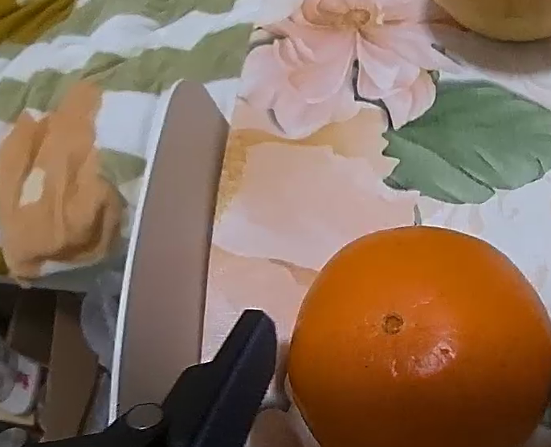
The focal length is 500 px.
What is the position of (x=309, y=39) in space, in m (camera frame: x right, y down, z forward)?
(0.012, -0.074, 0.191)

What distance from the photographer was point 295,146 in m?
0.17

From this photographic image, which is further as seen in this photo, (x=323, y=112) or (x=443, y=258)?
(x=323, y=112)

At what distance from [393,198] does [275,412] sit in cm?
7.4

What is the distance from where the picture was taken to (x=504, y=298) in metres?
0.09

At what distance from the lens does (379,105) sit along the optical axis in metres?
0.17

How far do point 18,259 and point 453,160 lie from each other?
0.53 meters

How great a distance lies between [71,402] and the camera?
0.72 metres

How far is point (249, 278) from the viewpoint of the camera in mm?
152

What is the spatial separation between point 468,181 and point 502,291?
0.203 ft

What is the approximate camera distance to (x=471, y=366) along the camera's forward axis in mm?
82

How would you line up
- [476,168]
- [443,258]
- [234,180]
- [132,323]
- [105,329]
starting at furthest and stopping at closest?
[105,329] > [234,180] > [476,168] > [132,323] > [443,258]

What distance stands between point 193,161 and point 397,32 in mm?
94

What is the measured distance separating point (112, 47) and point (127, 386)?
21.54 inches

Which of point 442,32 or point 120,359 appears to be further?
point 442,32

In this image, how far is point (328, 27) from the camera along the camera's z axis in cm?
19.2

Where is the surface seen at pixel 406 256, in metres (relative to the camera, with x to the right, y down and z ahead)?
(0.026, 0.007, 0.096)

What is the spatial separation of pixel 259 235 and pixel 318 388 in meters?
0.07

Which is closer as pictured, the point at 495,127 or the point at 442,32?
the point at 495,127

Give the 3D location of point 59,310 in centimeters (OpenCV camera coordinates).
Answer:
(-35.9, 14.1, 74.3)

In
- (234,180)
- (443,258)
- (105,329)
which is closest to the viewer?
(443,258)

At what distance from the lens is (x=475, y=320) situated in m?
0.09

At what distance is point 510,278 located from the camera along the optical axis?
9.2 centimetres
